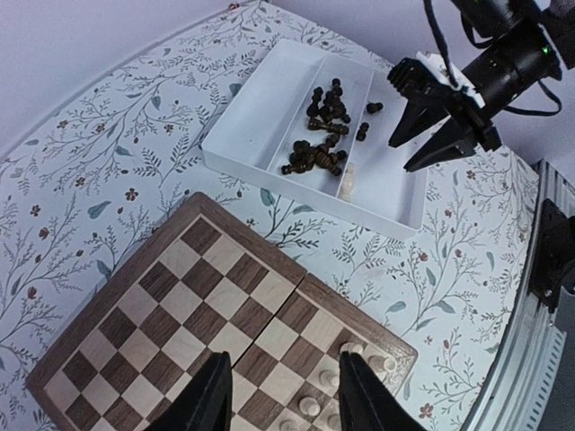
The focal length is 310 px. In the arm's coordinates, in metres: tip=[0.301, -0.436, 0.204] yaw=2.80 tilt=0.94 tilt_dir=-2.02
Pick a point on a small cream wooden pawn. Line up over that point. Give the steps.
Small cream wooden pawn: at (310, 408)
Where the gripper would land: (257, 362)
Offset right in the picture ≈ 0.045 m
Offset up in the picture ≈ -0.042 m
Picture right, in the arm's axes = (cos(yaw), sin(yaw)) = (cos(2.80), sin(2.80)) = (-0.942, 0.335)
Picture up, in the arm's axes = (-sin(yaw), cos(yaw)) = (-0.335, -0.942)
Move = offset right × picture right + offset up × picture up = 0.045 × (-0.942, 0.335) + (-0.042) × (-0.335, -0.942) = (-0.028, 0.055) m
Target = tip + move = (0.301, -0.436) + (-0.028, 0.055) = (0.273, -0.381) m
Length of the move = √((-0.028)² + 0.055²) = 0.062 m
Lined up to begin with (within 0.02 m)? 0.062 ≥ 0.02, so no
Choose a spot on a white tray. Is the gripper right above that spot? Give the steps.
White tray: at (248, 143)
Where the gripper would land: (257, 362)
Offset right in the picture ≈ -0.019 m
Offset up in the picture ≈ 0.256 m
Picture right, in the arm's axes = (cos(yaw), sin(yaw)) = (cos(2.80), sin(2.80)) = (-0.942, 0.335)
Picture up, in the arm's axes = (-sin(yaw), cos(yaw)) = (-0.335, -0.942)
Move = offset right × picture right + offset up × picture up = -0.019 × (-0.942, 0.335) + 0.256 × (-0.335, -0.942) = (-0.068, -0.248) m
Target = tip + move = (0.301, -0.436) + (-0.068, -0.248) = (0.233, -0.684) m
Length of the move = √((-0.068)² + (-0.248)²) = 0.257 m
Lined up (within 0.02 m)? 0.257 ≥ 0.02, so no
